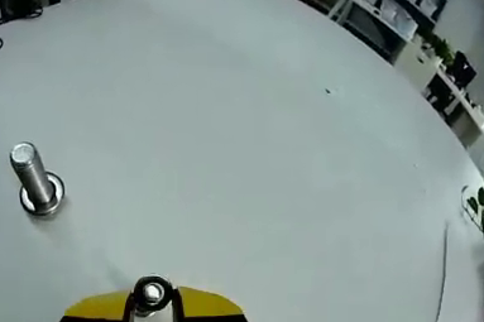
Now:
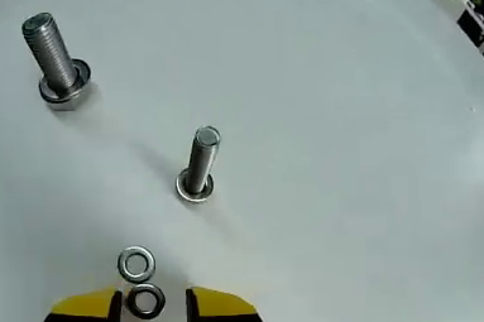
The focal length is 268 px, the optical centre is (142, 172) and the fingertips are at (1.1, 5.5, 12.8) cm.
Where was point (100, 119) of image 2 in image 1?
[70, 231]
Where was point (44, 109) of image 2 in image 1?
[22, 211]
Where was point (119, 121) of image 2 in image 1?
[88, 230]
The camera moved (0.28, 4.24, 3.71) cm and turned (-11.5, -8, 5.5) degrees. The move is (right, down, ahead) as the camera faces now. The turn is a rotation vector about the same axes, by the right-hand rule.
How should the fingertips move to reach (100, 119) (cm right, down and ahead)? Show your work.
Same point in image 1: (70, 231)
Lens distortion: too large to triangulate
Estimated depth ≈ 16.7 cm
Right of the camera = (x - centre x) × depth / focal length = (100 - 142) × 16.7 / 268 = -2.6 cm
Down from the camera = (y - centre y) × depth / focal length = (119 - 172) × 16.7 / 268 = -3.3 cm
From the fingertips = (right, down, depth) - fingertips = (-2.6, -3.3, 16.7) - (1.1, 5.5, 12.8) = (-3.7, -8.8, 3.9) cm
Would closing now pinch that exact spot? no
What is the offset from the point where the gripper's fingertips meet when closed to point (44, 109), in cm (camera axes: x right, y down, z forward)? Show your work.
Same point in image 1: (22, 211)
Lens distortion: too large to triangulate
Estimated depth ≈ 17.5 cm
Right of the camera ≈ -6.8 cm
Down from the camera ≈ -4.5 cm
From the fingertips = (right, down, depth) - fingertips = (-6.8, -4.5, 17.5) - (1.1, 5.5, 12.8) = (-7.9, -10.0, 4.7) cm
Would closing now pinch that exact spot? no
